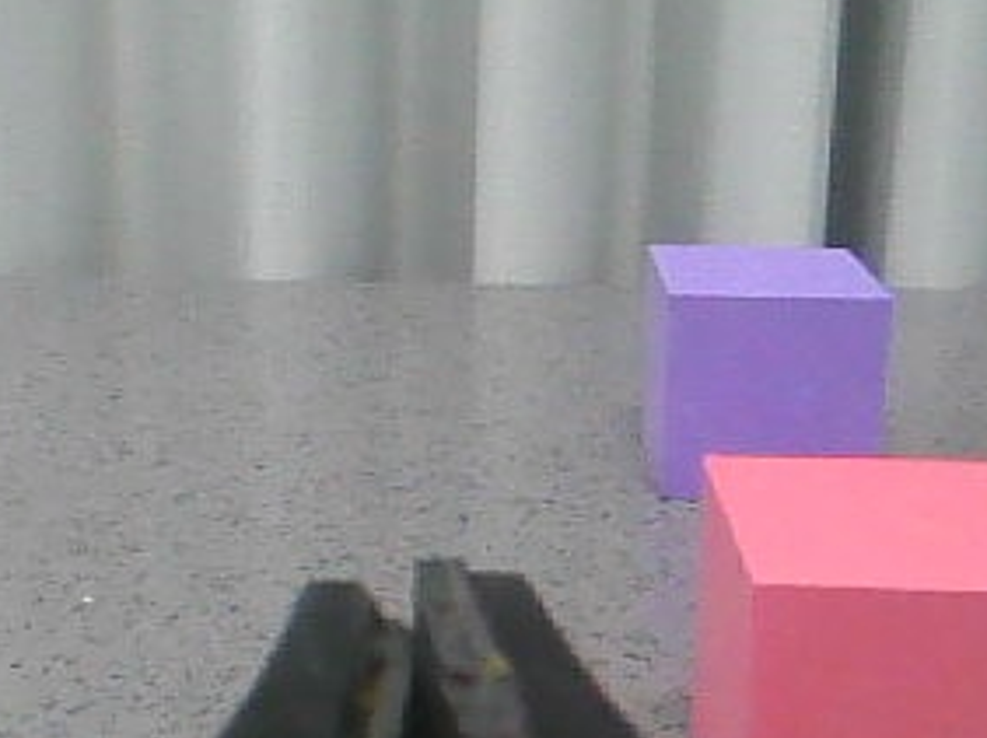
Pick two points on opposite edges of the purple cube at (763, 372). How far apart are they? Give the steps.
Real span: about 6.3 cm
Edge pixels: (649, 370), (884, 376)
Span in the image = sqrt((884 - 649)^2 + (376 - 370)^2) = 235 px
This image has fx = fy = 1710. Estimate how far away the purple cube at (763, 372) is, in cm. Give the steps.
Distance = focal length * real span / span in the image = 1710 * 6.3 / 235 = 45.8 cm
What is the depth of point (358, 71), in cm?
70.8
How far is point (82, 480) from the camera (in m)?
0.488
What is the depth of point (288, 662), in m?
0.105
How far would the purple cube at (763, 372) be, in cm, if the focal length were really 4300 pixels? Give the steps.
Distance = focal length * real span / span in the image = 4300 * 6.3 / 235 = 115.3 cm
